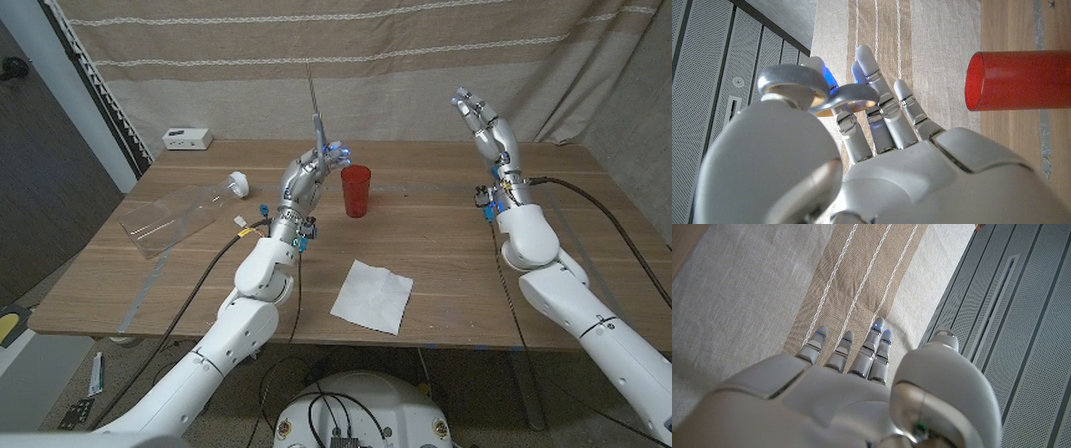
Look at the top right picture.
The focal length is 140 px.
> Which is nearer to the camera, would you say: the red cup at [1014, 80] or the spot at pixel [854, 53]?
the red cup at [1014, 80]
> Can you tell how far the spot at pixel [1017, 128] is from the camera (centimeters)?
30.6 cm
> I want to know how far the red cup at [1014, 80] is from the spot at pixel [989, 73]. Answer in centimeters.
2.7 cm
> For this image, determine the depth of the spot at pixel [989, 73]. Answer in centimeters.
16.4 cm
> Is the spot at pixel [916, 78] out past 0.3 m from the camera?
yes
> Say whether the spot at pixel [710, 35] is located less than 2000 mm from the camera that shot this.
yes
